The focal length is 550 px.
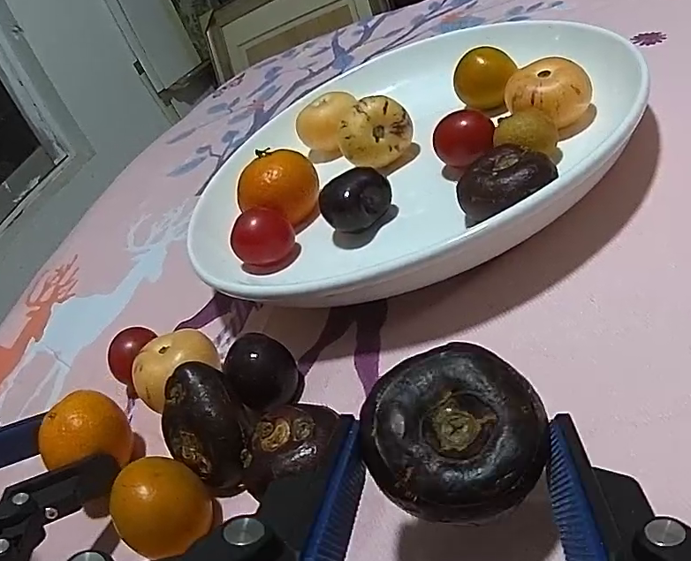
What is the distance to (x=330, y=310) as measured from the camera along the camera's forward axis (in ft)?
0.794

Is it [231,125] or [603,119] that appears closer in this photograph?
[603,119]

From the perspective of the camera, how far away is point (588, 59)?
26.7 centimetres

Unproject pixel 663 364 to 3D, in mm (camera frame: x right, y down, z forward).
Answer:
(95, 26, 142)

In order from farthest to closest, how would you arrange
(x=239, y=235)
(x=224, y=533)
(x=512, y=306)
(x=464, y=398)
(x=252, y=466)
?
(x=239, y=235) → (x=512, y=306) → (x=252, y=466) → (x=464, y=398) → (x=224, y=533)

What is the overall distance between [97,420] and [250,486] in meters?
0.090

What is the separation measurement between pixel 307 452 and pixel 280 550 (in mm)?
82

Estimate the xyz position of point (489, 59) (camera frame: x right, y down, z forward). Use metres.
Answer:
(0.076, -0.125, 0.281)

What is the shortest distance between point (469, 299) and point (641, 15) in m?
0.311

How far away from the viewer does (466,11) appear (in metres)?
0.522

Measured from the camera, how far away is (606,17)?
1.200 ft

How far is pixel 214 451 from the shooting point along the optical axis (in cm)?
18.3

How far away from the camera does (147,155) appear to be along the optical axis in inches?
25.15

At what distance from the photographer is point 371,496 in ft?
0.533

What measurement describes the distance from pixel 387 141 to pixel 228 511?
0.650ft

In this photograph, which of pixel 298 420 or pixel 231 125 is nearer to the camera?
pixel 298 420

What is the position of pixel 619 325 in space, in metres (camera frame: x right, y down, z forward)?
(0.089, 0.015, 0.161)

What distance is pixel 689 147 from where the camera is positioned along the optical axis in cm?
20.6

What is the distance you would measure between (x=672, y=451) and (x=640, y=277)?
70 millimetres

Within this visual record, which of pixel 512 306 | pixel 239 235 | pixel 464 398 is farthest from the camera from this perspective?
pixel 239 235

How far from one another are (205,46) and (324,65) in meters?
1.296

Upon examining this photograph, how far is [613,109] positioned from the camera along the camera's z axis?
0.730ft
